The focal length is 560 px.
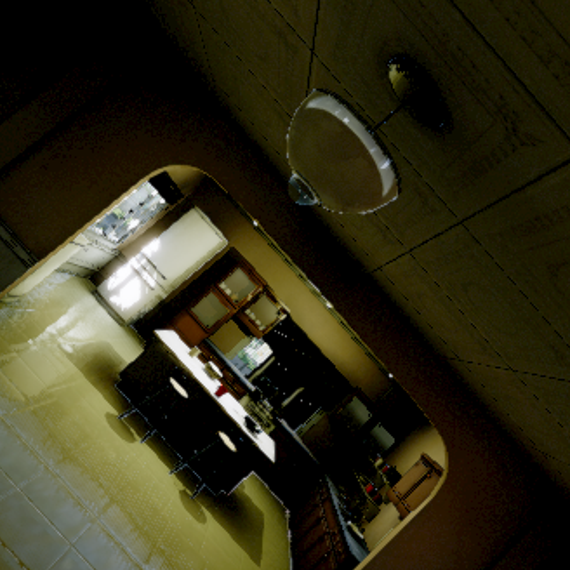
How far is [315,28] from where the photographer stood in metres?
2.29

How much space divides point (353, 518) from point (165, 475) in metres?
3.28

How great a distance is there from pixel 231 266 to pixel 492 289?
7.82 m

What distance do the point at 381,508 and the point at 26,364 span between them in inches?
205

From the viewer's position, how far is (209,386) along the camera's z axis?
683 centimetres

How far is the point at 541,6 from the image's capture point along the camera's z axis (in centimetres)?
121

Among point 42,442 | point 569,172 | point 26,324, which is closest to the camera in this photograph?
point 569,172

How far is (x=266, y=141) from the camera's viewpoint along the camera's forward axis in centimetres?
452

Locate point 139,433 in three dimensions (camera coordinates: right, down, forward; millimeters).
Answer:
(-1547, 1628, 6272)

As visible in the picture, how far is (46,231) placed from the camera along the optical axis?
206 inches

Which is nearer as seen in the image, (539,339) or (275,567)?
(539,339)

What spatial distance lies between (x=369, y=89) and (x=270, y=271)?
8031 mm

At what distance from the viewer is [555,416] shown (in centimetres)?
331

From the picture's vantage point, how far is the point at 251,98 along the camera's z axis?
13.0 feet

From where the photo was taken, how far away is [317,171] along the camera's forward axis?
1.79 metres

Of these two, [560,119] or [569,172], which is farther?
[569,172]

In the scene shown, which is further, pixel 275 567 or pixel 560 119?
pixel 275 567

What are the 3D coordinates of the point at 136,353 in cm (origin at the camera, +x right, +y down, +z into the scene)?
(-223, 106, 887)

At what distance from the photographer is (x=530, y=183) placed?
1770 millimetres

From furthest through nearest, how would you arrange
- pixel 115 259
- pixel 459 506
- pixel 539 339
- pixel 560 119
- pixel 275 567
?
pixel 115 259 > pixel 275 567 > pixel 459 506 > pixel 539 339 > pixel 560 119

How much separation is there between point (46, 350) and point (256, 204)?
2.64m

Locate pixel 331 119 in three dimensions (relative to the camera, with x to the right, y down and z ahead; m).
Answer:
(0.15, -0.52, 1.73)

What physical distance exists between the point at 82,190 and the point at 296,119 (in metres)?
3.89
